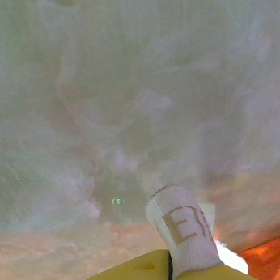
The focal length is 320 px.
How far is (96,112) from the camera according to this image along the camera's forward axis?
103 mm

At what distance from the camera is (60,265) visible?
0.181 metres

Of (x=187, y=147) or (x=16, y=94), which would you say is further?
(x=187, y=147)

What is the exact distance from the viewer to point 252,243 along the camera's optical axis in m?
0.291

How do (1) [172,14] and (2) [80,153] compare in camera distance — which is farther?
(2) [80,153]

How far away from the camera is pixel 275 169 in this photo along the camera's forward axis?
0.601 ft

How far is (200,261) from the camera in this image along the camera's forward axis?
0.074 meters

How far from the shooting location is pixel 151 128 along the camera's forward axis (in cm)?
11.8

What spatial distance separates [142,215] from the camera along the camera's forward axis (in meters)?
0.168

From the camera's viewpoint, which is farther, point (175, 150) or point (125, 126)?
point (175, 150)

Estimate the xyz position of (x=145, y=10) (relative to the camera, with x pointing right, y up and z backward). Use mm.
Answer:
(2, 33, -82)

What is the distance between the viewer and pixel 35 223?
139 millimetres

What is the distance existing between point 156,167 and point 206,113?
3.4 cm

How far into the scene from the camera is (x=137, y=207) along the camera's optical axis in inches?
6.28

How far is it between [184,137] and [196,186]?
0.151 feet

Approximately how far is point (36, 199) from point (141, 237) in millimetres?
83

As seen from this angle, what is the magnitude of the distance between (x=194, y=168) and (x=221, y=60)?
0.062m

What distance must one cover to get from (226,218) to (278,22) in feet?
0.498

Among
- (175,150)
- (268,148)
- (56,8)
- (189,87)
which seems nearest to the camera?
(56,8)

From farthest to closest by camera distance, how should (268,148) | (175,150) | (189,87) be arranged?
(268,148) → (175,150) → (189,87)

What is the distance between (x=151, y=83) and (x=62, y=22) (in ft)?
0.110

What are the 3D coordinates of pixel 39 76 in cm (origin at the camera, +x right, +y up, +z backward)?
(-2.6, 1.7, -8.7)

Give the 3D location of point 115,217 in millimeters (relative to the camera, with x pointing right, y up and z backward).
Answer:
(-12, -39, -160)
